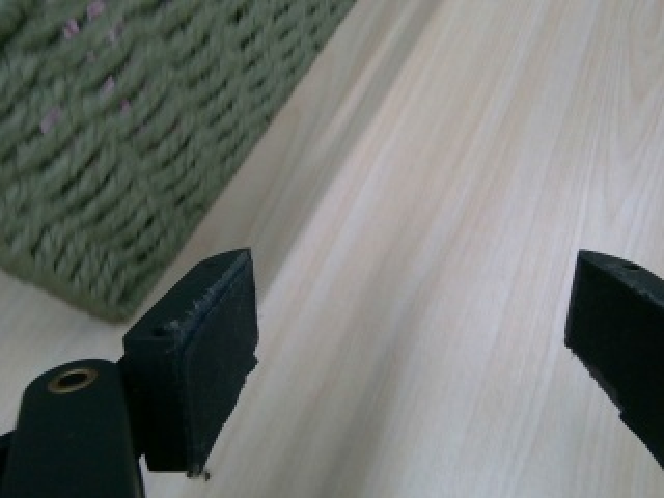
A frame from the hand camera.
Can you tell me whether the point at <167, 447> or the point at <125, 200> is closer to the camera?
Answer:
point at <167, 447>
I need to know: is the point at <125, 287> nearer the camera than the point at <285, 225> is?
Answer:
yes
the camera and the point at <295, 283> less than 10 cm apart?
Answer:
no
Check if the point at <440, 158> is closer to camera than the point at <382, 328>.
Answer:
no
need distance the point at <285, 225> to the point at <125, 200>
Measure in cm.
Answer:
7.1
